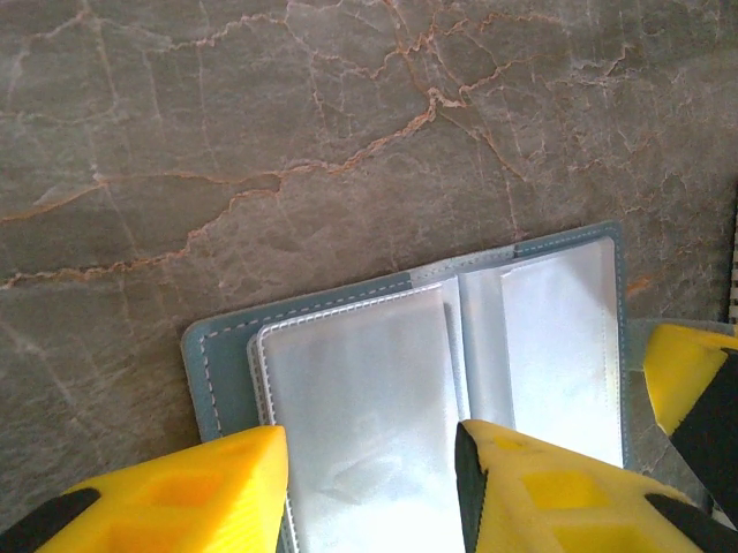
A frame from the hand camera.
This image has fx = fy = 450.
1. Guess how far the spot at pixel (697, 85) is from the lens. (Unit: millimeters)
~213 mm
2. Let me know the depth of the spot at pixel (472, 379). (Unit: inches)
~5.5 in
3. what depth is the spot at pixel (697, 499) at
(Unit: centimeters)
~23.0 cm
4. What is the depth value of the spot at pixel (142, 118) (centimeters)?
~9.0 cm
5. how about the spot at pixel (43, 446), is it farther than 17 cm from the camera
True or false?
false
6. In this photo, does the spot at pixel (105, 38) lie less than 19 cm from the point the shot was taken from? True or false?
true
